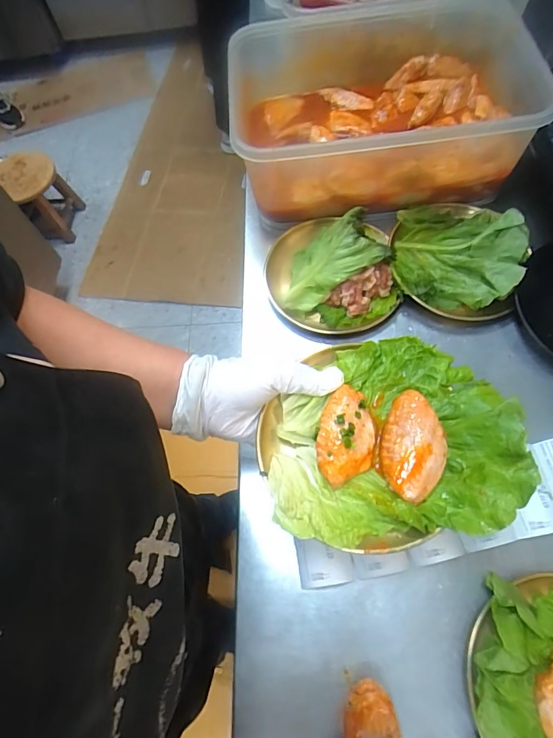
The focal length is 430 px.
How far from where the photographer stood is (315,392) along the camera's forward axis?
35.1 centimetres

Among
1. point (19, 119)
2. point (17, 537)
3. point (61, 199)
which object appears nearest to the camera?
point (17, 537)

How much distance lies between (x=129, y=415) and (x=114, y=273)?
1536 mm

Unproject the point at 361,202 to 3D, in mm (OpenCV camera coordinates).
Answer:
(102, -200, 512)

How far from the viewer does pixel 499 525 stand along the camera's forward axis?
290 millimetres

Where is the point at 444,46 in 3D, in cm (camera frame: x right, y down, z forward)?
(22.6, -43.2, 57.2)

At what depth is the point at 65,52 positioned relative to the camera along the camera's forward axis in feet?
6.765

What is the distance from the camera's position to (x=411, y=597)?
1.228ft

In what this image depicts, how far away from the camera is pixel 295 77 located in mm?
619

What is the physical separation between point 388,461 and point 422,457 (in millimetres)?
25

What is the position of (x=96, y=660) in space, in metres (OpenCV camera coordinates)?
(-0.065, 0.106, 0.154)

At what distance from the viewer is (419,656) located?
1.153 feet

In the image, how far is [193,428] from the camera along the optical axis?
34.1cm

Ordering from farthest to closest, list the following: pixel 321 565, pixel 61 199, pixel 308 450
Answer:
pixel 61 199
pixel 321 565
pixel 308 450

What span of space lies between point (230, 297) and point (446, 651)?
1.230m

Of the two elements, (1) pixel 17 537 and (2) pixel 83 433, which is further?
(2) pixel 83 433

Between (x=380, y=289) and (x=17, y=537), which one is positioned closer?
(x=17, y=537)

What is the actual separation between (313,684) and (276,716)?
38 mm

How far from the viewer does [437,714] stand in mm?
335

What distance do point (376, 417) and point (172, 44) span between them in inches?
77.72

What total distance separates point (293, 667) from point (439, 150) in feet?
1.724

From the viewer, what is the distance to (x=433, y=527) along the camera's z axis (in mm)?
301

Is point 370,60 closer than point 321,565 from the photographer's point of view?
No
